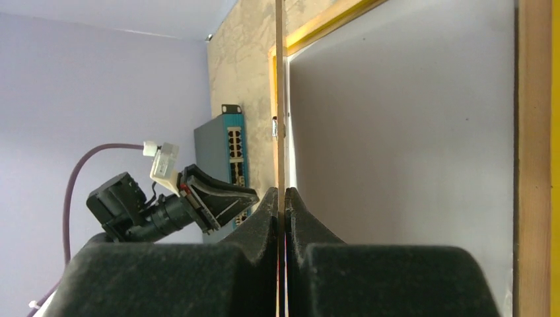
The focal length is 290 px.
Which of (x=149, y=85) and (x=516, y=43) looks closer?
(x=516, y=43)

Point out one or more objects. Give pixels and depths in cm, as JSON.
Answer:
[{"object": "white sheet", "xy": [403, 119], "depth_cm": 25.4}]

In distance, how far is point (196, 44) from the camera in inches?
33.15

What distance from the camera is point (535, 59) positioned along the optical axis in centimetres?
17.2

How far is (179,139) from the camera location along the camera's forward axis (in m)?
0.817

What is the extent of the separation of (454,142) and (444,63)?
0.062 m

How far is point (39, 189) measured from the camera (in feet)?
2.185

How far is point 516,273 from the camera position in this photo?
18.9 centimetres

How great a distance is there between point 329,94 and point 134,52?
2.166 ft

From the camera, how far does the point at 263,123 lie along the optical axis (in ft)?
1.694

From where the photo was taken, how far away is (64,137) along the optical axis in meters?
0.688

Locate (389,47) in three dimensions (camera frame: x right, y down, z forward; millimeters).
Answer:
(95, -106, 260)

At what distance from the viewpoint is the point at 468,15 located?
0.662ft

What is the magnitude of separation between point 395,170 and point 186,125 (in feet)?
2.269

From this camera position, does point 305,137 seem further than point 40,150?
No

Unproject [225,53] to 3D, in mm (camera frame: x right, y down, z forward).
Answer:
(-140, -257, 667)

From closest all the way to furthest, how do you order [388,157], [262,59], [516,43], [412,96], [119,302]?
[119,302] → [516,43] → [412,96] → [388,157] → [262,59]

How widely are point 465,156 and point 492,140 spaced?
2.1cm
